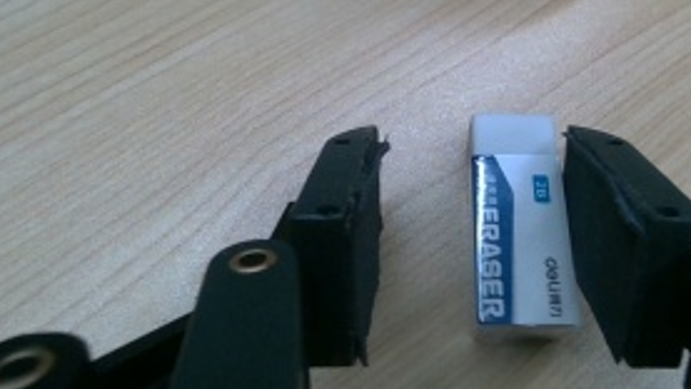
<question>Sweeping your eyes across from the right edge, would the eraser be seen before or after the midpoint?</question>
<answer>before</answer>
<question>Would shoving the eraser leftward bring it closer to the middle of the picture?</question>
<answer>yes</answer>
